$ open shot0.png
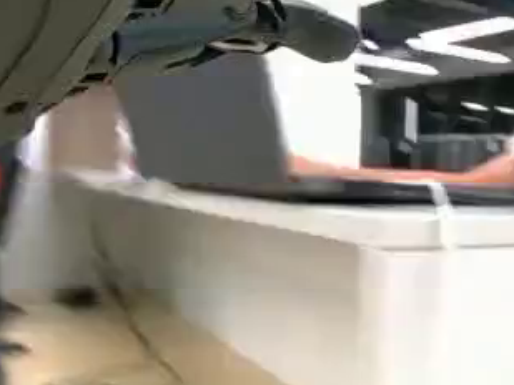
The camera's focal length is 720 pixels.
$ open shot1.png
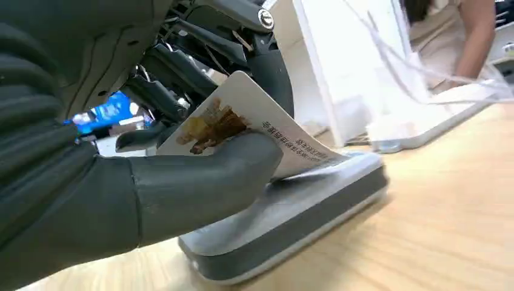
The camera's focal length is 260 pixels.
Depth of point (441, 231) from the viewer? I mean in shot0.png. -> About 29.9 cm
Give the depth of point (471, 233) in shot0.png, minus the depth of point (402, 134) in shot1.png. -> 7.6 cm
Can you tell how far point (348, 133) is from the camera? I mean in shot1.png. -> About 30.5 cm
